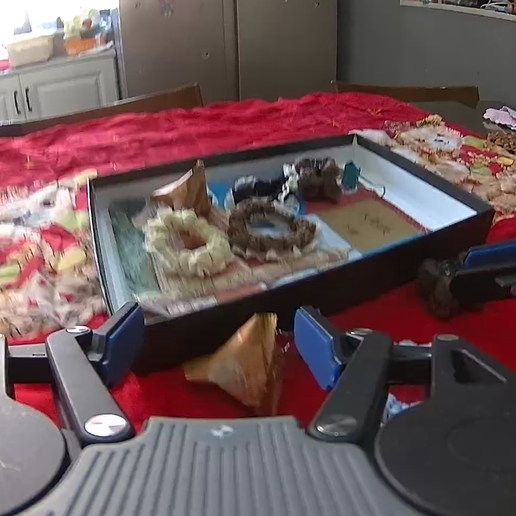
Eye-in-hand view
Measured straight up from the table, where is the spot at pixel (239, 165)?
2.0 cm.
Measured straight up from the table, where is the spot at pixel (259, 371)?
2.8 cm.
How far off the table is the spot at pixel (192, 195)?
3.5 cm.
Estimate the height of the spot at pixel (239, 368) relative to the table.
2.7 cm.
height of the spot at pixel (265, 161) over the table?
1.8 cm.
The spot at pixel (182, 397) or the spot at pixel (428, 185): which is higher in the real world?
The spot at pixel (428, 185).
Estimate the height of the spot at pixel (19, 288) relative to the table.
0.0 cm.
